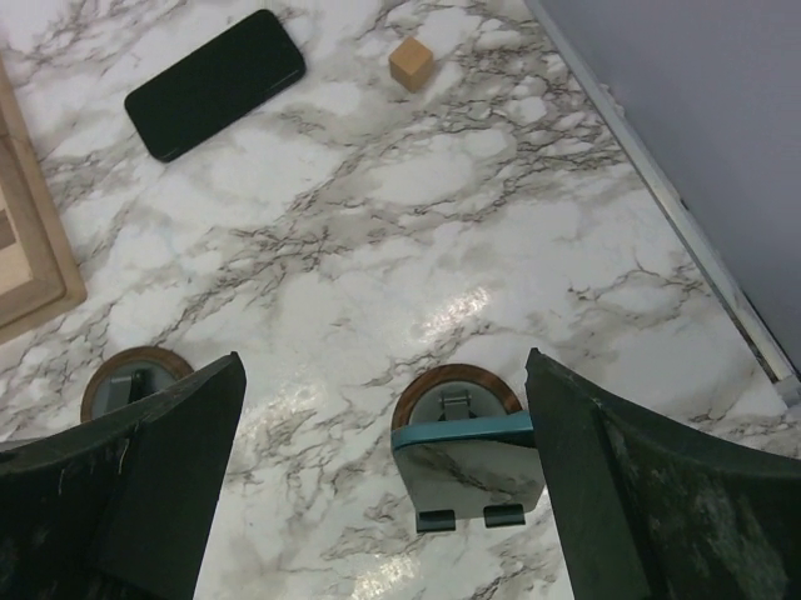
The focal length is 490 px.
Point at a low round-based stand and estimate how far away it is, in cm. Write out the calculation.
Position in the image: (134, 374)
Edges: (84, 396), (178, 355)
Span in the image = √((178 − 84)² + (396 − 355)²) = 103 px
Physical span ≈ 7.7 cm
Depth = focal length × physical span ÷ span in the image = 490 × 7.7 ÷ 103 = 36.6 cm
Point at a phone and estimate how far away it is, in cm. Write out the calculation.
Position in the image: (252, 61)
Edges: (139, 134), (290, 37)
Span in the image = √((290 − 139)² + (134 − 37)²) = 179 px
Physical span ≈ 14.6 cm
Depth = focal length × physical span ÷ span in the image = 490 × 14.6 ÷ 179 = 40.0 cm
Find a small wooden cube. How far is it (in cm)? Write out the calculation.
Position in the image: (413, 59)
Edges: (398, 80), (426, 46)
Span in the image = √((426 − 398)² + (80 − 46)²) = 44 px
Physical span ≈ 3.2 cm
Depth = focal length × physical span ÷ span in the image = 490 × 3.2 ÷ 44 = 35.6 cm
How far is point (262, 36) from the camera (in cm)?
40.1
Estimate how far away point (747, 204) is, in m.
0.329
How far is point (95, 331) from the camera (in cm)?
38.0
